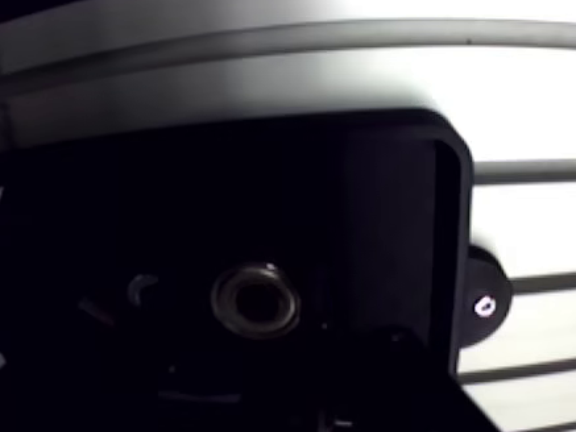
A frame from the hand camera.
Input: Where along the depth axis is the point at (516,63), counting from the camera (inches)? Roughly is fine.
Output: 6
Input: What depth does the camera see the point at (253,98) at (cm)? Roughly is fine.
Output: 16
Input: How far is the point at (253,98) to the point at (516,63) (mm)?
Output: 88
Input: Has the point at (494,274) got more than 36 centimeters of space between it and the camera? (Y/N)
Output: N
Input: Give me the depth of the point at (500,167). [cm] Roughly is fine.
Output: 17
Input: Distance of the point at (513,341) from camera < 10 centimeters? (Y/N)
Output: N
